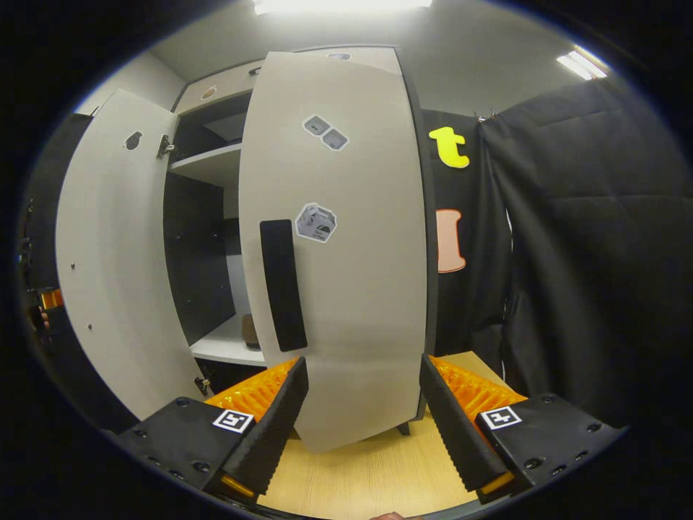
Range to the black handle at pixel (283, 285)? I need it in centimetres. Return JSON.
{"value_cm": 24.5}
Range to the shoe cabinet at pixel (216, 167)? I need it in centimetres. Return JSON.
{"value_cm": 43.5}
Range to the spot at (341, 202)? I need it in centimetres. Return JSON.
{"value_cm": 28.4}
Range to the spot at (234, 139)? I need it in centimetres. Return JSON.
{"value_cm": 56.0}
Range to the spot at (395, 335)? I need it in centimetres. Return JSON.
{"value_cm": 31.3}
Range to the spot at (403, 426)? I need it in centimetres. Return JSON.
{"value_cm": 39.8}
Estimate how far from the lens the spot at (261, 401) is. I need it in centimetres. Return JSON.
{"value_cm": 8.3}
